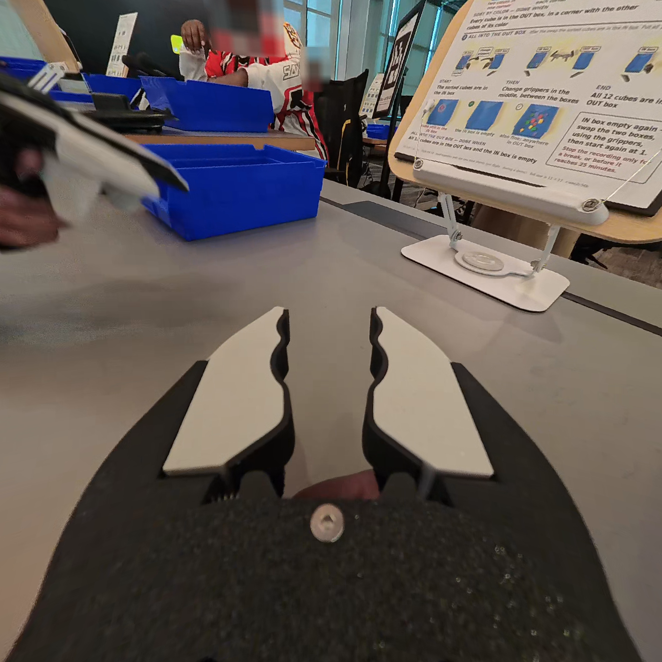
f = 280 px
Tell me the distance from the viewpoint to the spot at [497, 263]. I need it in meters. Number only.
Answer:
0.436
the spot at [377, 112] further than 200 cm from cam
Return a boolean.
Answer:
False
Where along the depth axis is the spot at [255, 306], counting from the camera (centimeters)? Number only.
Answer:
31.6
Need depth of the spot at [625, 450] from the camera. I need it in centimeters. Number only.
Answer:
21.0
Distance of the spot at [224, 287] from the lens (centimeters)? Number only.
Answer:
34.1
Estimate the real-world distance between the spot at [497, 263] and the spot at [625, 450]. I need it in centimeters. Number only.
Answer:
30.1
